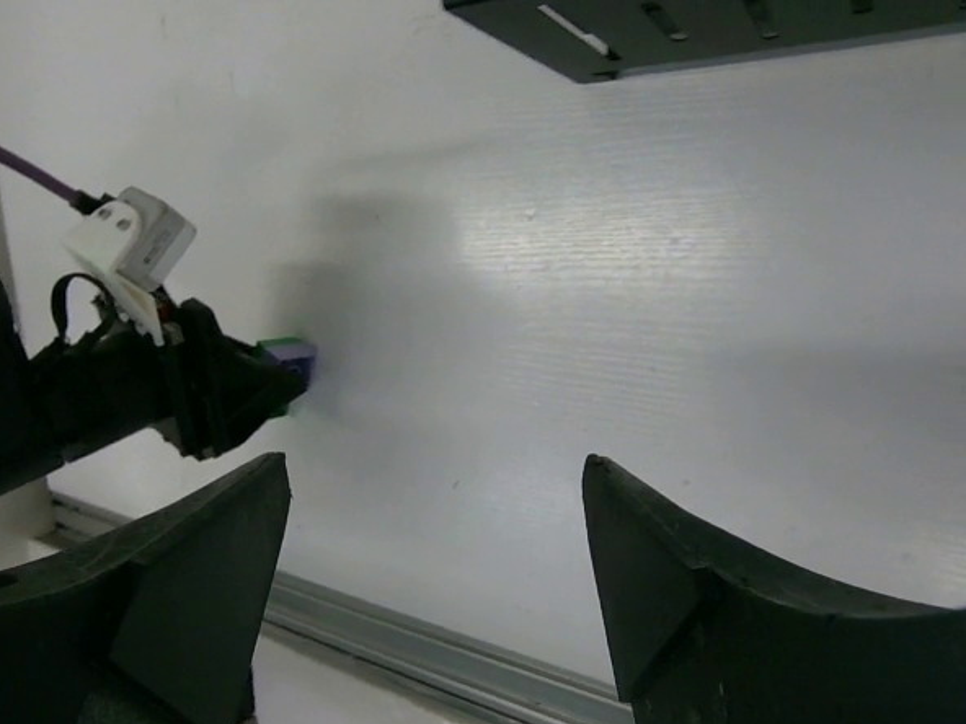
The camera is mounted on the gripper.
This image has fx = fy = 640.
Q1. To make more packing room between the gripper and the legos at (294, 349), which direction should the legos at (294, 349) be pushed, as seen from the camera, left or right?
A1. left

Q2. Holding the legos at (294, 349) still, which way must the gripper be shifted, left or right as the camera sees it, to end up at the legos at (294, 349)?
A2. left

Q3. Which side of the containers at (689, 33) do I nudge, left or right, so it ends up farther from the middle of the image?
A3. left

